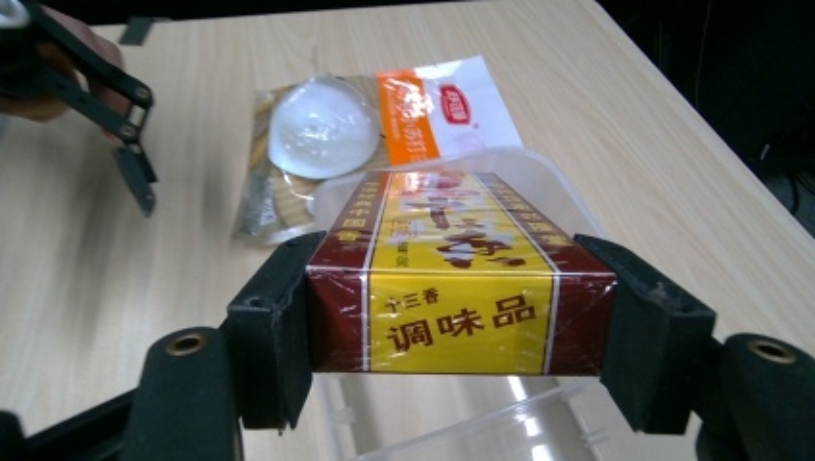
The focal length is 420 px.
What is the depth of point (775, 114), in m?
1.07
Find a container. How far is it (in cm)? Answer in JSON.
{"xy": [481, 429], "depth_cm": 23.1}
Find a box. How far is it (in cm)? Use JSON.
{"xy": [458, 289], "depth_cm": 7.3}
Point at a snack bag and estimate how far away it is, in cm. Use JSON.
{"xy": [354, 135], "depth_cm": 31.6}
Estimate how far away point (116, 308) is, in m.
0.26
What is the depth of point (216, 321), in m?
0.26
